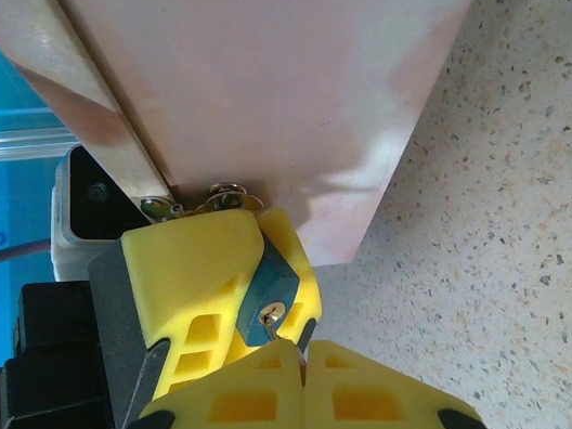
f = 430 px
Find the distance between point column 236, row 399 and the padlock located at column 272, row 294.
About 4 cm.
Tell me the distance from the camera to point column 401, row 13.
About 7 cm.
Which lies at a shorter distance from the camera: point column 100, row 68 or point column 494, row 274?
Point column 100, row 68.
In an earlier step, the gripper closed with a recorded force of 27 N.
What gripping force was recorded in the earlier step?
The recorded gripping force was 27 N.
Tell which is farther away: the padlock located at column 272, row 294 or point column 236, row 399.
The padlock located at column 272, row 294.
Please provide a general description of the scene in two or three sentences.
Yellow gripper fingers are working near a pale wooden box fitted with a metal fastening, and a blue padlock is held among them. The box rests on a light speckled surface. Black equipment and a bright blue area are visible along the left side.
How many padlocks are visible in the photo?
One padlock is visible.
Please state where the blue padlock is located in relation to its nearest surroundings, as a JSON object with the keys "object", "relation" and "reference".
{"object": "blue padlock", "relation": "between", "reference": "yellow gripper fingers"}
